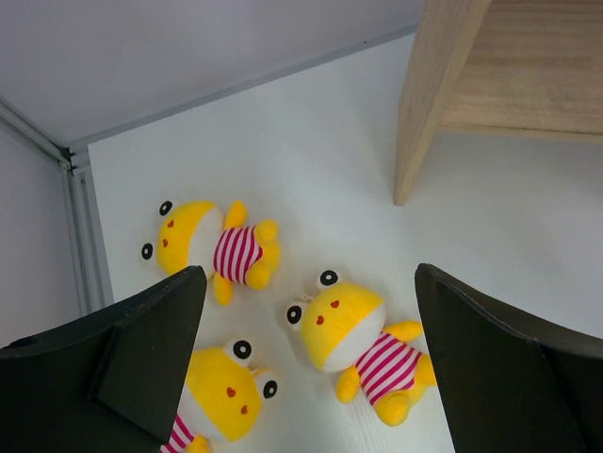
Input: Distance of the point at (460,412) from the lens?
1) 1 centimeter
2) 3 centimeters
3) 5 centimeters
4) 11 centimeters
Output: 4
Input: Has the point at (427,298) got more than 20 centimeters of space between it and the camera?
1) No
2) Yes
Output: 1
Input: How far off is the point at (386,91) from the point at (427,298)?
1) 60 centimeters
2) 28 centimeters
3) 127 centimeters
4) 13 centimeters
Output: 1
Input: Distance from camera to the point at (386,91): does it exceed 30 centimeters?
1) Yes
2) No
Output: 1
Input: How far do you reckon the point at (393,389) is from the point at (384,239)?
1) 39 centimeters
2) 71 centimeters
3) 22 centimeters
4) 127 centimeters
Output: 3
